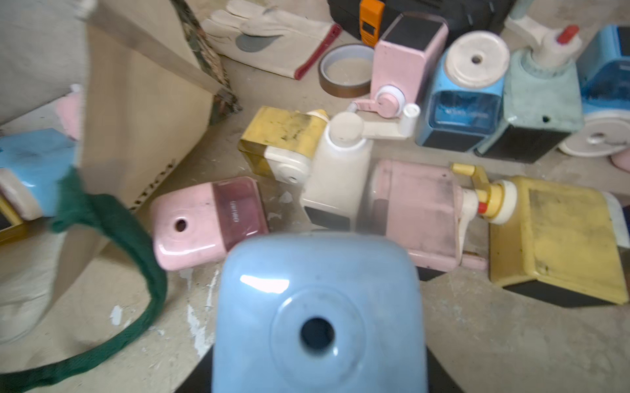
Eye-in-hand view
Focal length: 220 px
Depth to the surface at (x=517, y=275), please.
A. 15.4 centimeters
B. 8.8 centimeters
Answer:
A
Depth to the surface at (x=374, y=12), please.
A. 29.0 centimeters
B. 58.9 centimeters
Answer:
A
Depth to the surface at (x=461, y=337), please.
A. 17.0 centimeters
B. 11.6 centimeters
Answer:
A
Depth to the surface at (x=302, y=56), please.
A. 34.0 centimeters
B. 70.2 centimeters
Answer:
A
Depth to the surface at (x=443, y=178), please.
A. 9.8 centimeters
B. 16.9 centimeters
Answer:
B
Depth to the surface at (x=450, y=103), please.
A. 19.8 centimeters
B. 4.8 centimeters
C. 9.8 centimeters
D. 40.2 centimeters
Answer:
A
